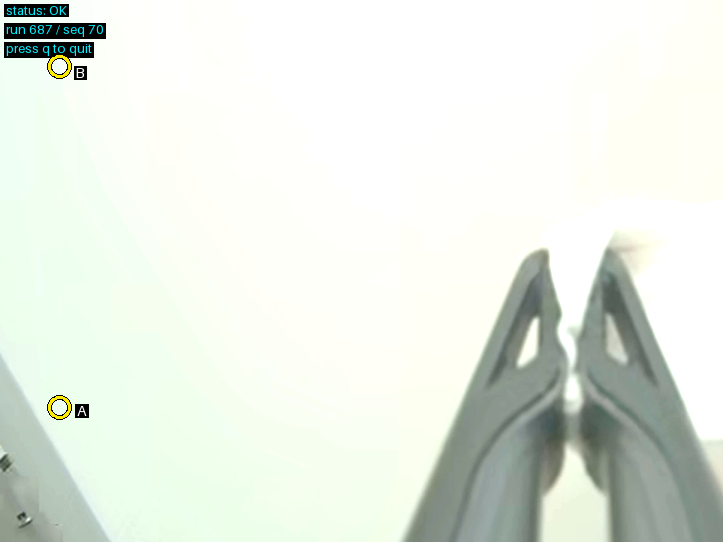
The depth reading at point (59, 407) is 40.4 cm.
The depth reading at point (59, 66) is 34.0 cm.
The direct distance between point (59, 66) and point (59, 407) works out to 16.7 cm.
